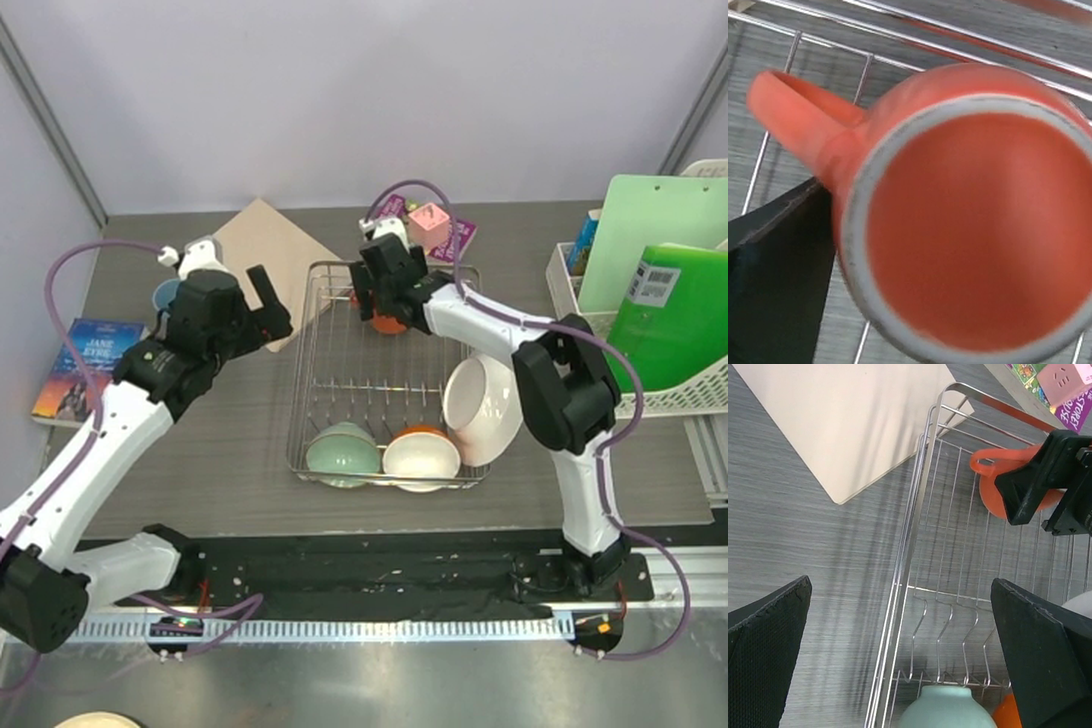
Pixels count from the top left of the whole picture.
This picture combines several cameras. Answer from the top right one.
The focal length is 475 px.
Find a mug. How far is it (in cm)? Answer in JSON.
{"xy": [984, 214], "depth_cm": 9.7}
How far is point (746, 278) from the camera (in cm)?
8.5
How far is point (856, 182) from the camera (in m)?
0.092
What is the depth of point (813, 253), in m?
0.118
